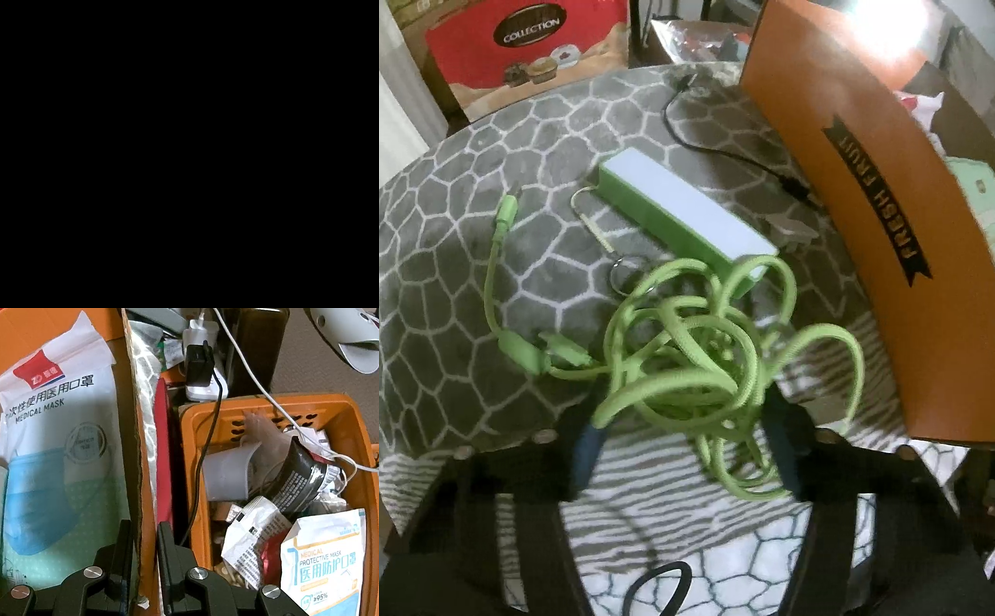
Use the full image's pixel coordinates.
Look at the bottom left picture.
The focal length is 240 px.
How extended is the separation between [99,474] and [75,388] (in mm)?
80

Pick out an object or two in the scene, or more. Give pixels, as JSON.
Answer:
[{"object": "orange basket", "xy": [368, 487]}, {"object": "beige sofa", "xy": [342, 372]}, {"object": "orange cardboard box", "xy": [138, 456]}]

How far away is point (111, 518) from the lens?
15.2 cm

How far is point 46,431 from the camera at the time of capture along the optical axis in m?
0.169

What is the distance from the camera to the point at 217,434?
0.991 feet

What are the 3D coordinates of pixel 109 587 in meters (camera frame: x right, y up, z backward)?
(-0.026, -0.043, -0.070)

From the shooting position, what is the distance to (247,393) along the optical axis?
1.299 feet

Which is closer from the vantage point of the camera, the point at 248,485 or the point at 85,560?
the point at 85,560

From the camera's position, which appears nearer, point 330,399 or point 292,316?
point 330,399

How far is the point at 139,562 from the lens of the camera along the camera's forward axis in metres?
0.088

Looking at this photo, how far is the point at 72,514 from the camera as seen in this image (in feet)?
0.494

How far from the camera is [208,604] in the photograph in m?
0.064

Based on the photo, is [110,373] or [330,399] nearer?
[110,373]

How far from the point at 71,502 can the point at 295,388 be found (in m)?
0.407

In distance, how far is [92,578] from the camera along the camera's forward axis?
0.069 metres

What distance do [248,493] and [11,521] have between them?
0.788ft

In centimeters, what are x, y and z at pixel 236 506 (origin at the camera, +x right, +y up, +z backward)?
(4.8, -4.5, -23.5)

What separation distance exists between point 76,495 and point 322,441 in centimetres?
31.2
